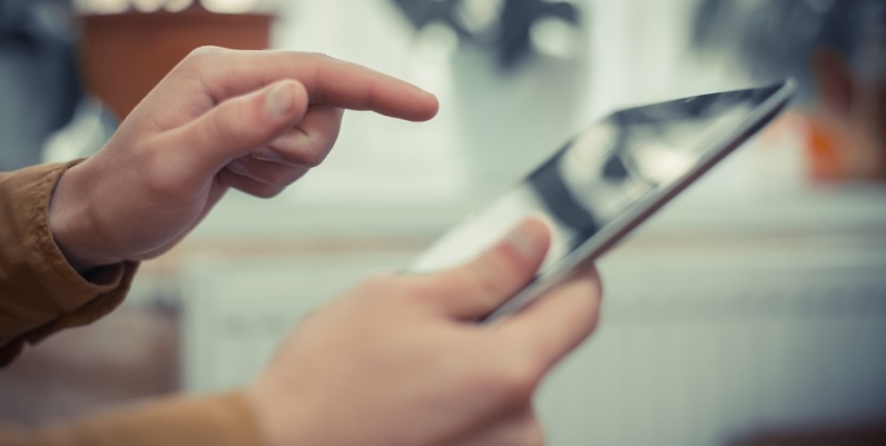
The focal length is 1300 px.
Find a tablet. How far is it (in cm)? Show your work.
Position in the image: (612, 180)
Edge pixels: (412, 270), (789, 80)
Apparent span = sqrt((789 - 412)**2 + (270 - 80)**2) = 422 px
Actual span ~ 18.5 cm
Depth = focal length * actual span / apparent span = 1300 * 18.5 / 422 = 57.0 cm
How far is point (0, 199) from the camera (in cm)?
57.3
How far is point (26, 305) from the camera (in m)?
0.581
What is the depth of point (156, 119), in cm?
55.2
